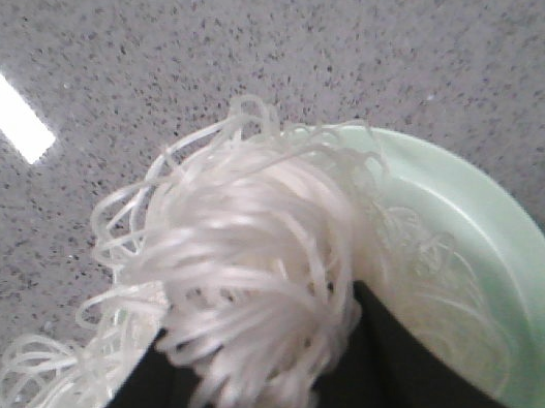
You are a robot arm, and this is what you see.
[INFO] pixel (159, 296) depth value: 6.4in
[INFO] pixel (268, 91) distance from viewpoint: 10.4in
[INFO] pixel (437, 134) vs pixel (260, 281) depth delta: 5.3in
